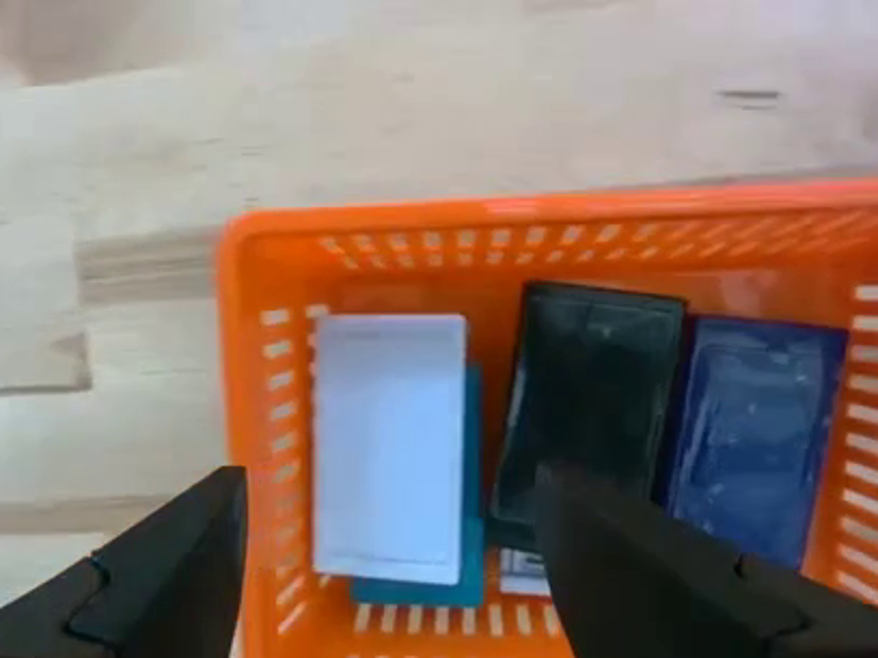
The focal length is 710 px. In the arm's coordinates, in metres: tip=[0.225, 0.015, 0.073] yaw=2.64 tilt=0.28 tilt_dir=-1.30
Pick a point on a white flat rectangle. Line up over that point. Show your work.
White flat rectangle: at (389, 441)
Where the gripper would land: (435, 431)
Gap right in the image ~ -0.010 m
Gap up in the image ~ -0.003 m
Image right, in the arm's axes = (cos(yaw), sin(yaw)) = (cos(2.64), sin(2.64)) = (-0.877, 0.481)
Image up, in the arm's axes = (-sin(yaw), cos(yaw)) = (-0.481, -0.877)
Move = gap right * image right + gap up * image up = -0.010 * (-0.877, 0.481) + (-0.003) * (-0.481, -0.877) = (0.010, -0.002) m
Target = tip + move = (0.225, 0.015) + (0.010, -0.002) = (0.235, 0.013) m
Length of the move = sqrt(0.010**2 + (-0.002)**2) = 0.010 m
Lined up before the move (within 0.02 m)? 0.010 < 0.02, so yes
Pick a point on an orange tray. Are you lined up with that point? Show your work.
Orange tray: at (264, 410)
Where the gripper would land: (435, 431)
Gap right in the image ~ -0.035 m
Gap up in the image ~ 0.007 m
Image right, in the arm's axes = (cos(yaw), sin(yaw)) = (cos(2.64), sin(2.64)) = (-0.877, 0.481)
Image up, in the arm's axes = (-sin(yaw), cos(yaw)) = (-0.481, -0.877)
Move = gap right * image right + gap up * image up = -0.035 * (-0.877, 0.481) + 0.007 * (-0.481, -0.877) = (0.027, -0.023) m
Target = tip + move = (0.225, 0.015) + (0.027, -0.023) = (0.252, -0.008) m
Length of the move = sqrt(0.027**2 + (-0.023)**2) = 0.035 m
Lined up (within 0.02 m)? 0.035 >= 0.02, so no
